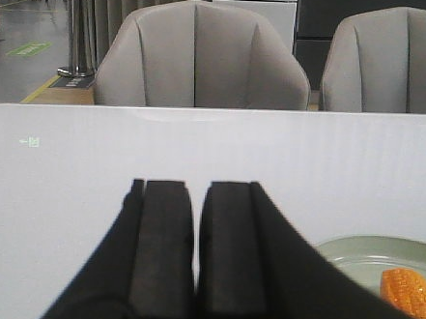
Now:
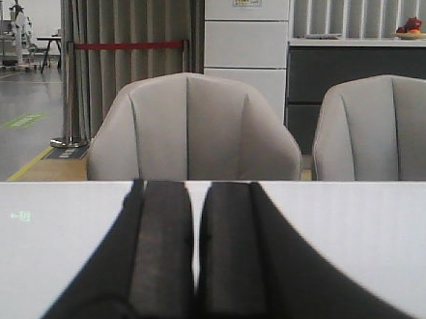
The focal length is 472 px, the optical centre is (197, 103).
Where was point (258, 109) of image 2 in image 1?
[268, 39]
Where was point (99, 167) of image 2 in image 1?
[106, 93]
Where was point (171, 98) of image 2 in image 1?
[179, 25]
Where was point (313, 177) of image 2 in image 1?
[320, 108]
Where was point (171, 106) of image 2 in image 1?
[179, 34]
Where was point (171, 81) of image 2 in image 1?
[179, 8]
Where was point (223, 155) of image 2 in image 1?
[230, 84]
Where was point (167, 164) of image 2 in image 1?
[174, 92]
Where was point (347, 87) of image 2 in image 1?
[361, 18]
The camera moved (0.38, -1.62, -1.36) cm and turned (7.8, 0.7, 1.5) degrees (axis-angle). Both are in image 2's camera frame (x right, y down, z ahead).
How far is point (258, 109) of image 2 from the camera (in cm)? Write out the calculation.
Match in image 1: (268, 39)
Lens distortion: small
With the camera's turn undone = (268, 39) rotated by (-7.8, -0.7, -1.5) degrees = (261, 102)
Parallax in y = 102 - 109 = -7 px, too small to triangulate
Depth ≈ 113.9 cm
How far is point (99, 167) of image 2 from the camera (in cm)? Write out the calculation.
Match in image 1: (106, 93)
Lens distortion: small
With the camera's turn undone = (106, 93) rotated by (-7.8, -0.7, -1.5) degrees = (100, 160)
Parallax in y = 160 - 167 = -7 px, too small to triangulate
Depth ≈ 102.3 cm
